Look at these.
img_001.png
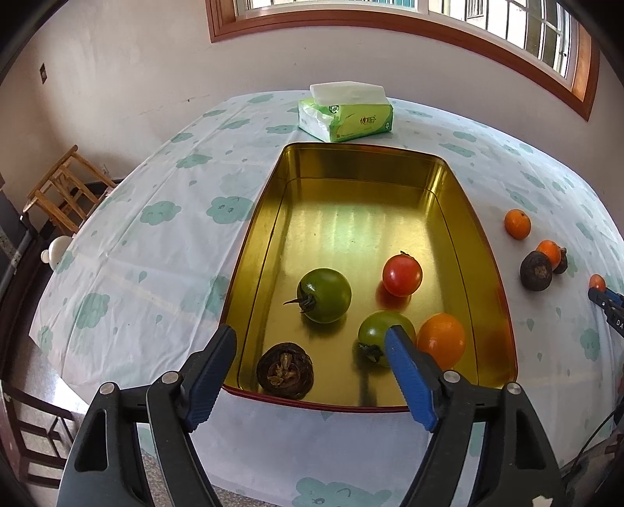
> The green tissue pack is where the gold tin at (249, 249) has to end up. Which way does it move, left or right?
right
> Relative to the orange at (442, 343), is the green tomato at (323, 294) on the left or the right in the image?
left
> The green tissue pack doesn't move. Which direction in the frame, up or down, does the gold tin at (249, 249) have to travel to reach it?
up
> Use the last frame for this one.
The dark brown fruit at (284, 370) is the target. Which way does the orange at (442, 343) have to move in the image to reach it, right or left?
left
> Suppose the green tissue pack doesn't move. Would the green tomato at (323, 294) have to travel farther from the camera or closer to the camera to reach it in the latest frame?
farther
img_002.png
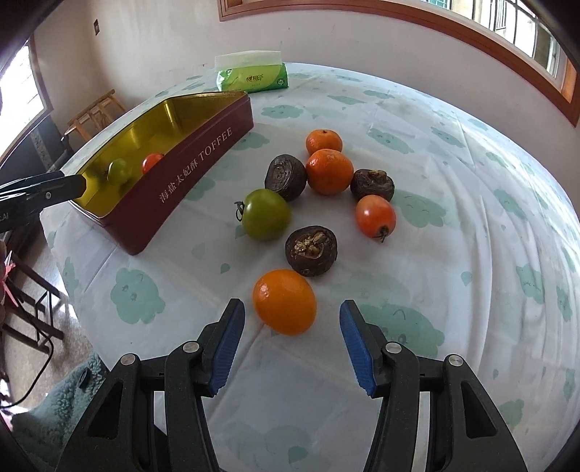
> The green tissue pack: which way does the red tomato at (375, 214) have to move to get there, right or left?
left
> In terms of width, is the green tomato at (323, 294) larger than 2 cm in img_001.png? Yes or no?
Yes.
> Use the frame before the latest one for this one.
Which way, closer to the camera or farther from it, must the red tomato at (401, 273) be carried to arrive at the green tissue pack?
farther
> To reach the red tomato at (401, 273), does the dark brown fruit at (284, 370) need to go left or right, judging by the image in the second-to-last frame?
right
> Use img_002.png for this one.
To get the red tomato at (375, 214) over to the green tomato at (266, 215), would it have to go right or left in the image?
left
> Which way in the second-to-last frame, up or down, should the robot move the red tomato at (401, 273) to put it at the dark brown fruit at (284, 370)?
down
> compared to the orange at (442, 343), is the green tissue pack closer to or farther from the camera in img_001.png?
farther
